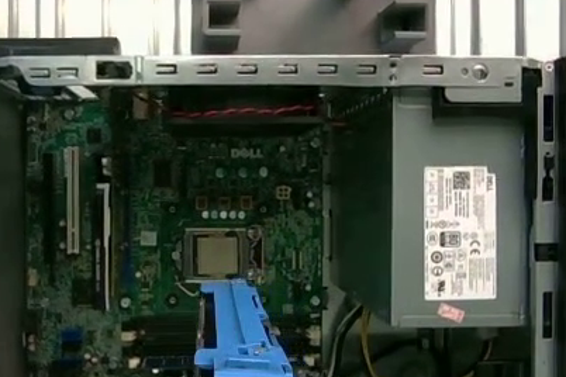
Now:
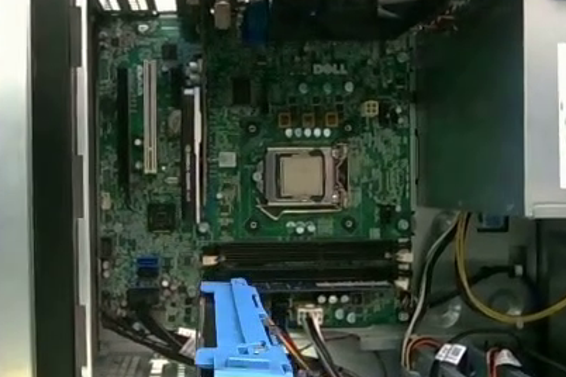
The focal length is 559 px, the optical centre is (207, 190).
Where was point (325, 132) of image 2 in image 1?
[240, 215]
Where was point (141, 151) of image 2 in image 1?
[65, 231]
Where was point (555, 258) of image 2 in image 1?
[457, 334]
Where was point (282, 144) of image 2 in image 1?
[199, 225]
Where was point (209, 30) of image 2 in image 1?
[130, 118]
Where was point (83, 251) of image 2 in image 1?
out of view
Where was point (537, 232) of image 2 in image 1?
hidden
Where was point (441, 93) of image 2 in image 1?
[345, 183]
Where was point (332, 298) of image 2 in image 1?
hidden
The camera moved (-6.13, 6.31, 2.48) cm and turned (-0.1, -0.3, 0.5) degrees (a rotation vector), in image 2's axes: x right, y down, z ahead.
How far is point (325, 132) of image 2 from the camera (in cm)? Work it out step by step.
Match in image 1: (240, 215)
Lens distortion: small
Corrected for the turn = (240, 215) rotated by (0.1, 0.3, -0.5) degrees = (243, 214)
Parallax in x = 243 − 325 = -82 px
Pixels from centre = 243 − 207 = 36 px
Depth = (focal length × move right − pixels from centre × move ahead) / parallax = (559 × (-6.13) − 36 × 2.48) / (-82) = (-3426.67 − 89.28) / (-82) = -3515.95 / (-82) = 42.9 cm
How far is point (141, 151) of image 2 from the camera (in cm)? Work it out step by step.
Match in image 1: (65, 231)
Lens distortion: small
Corrected for the turn = (65, 231) rotated by (0.1, 0.3, -0.5) degrees = (68, 231)
Parallax in y = 231 − 151 = 80 px
Pixels from centre = 231 − 190 = 41 px
Depth = (focal length × move down − pixels from centre × move ahead) / parallax = (559 × 6.31 − 41 × 2.48) / 80 = (3527.29 − 101.68) / 80 = 3425.61 / 80 = 42.8 cm
